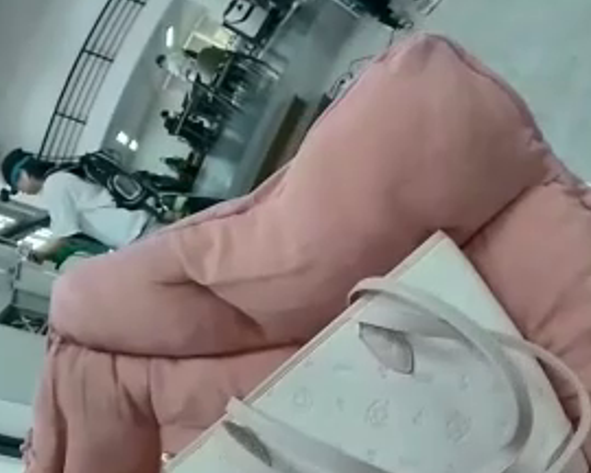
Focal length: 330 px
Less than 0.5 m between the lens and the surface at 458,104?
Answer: yes
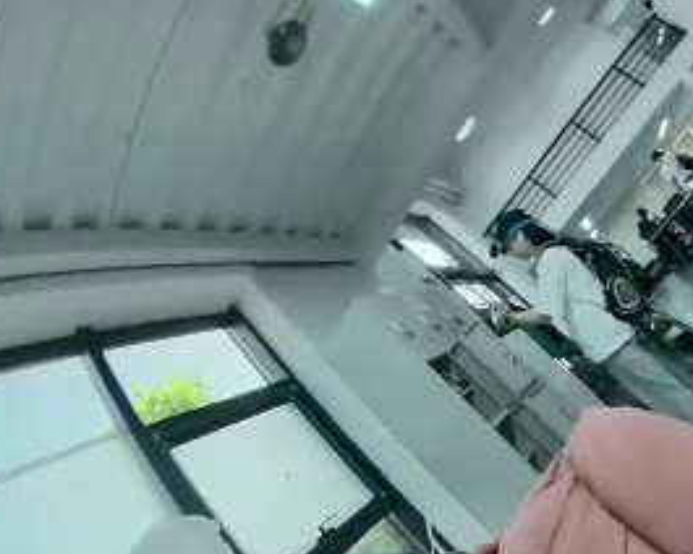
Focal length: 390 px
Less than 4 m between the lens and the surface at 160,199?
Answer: yes
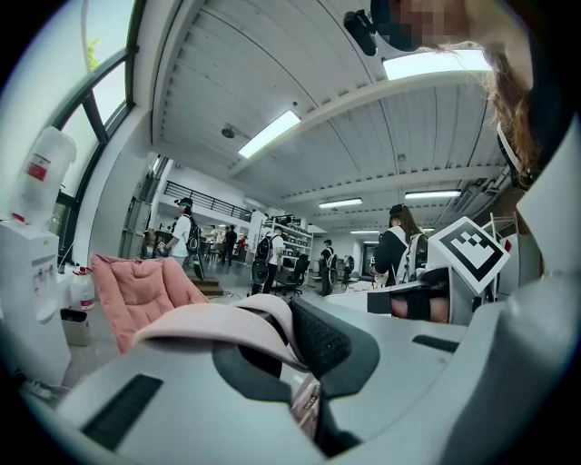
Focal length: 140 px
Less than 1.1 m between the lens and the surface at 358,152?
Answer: no
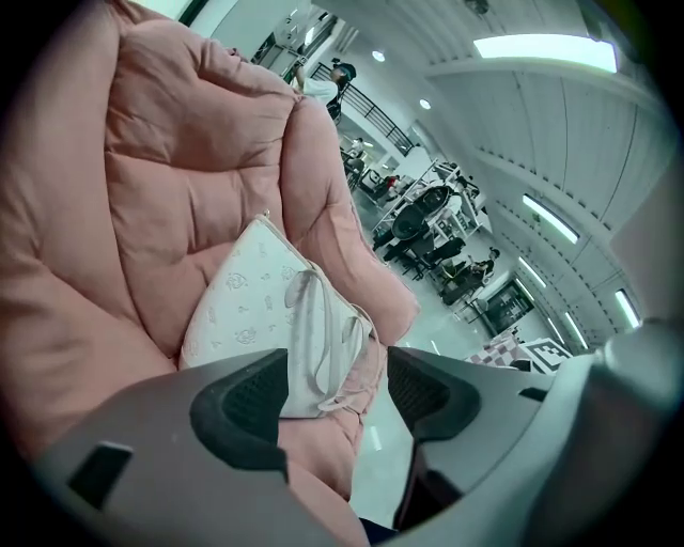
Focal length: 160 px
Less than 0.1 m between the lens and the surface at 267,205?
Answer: no
